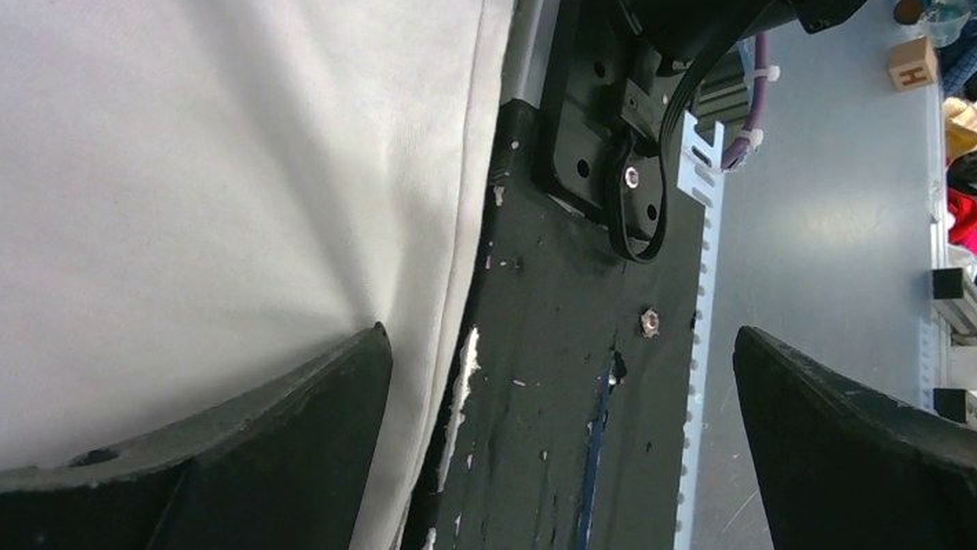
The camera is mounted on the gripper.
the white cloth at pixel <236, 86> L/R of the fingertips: Left.
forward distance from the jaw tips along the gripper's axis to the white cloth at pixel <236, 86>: 34 mm.
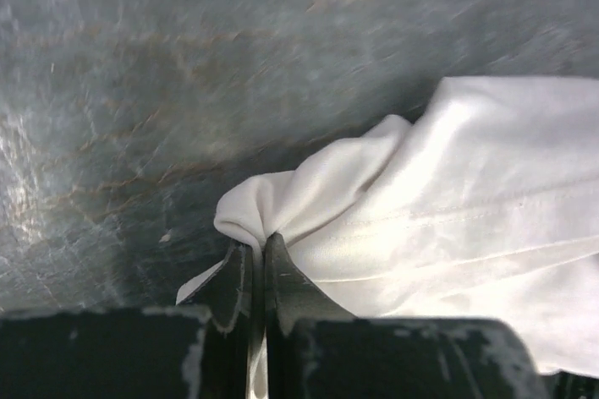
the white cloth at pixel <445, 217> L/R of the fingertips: Right.
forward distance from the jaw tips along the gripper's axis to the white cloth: 17 mm.
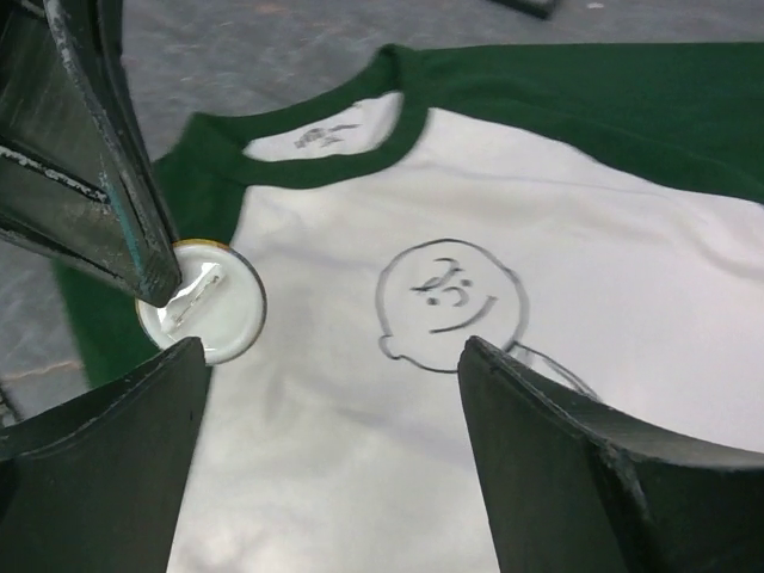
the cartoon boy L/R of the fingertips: Right.
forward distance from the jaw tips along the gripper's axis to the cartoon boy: 123 mm.
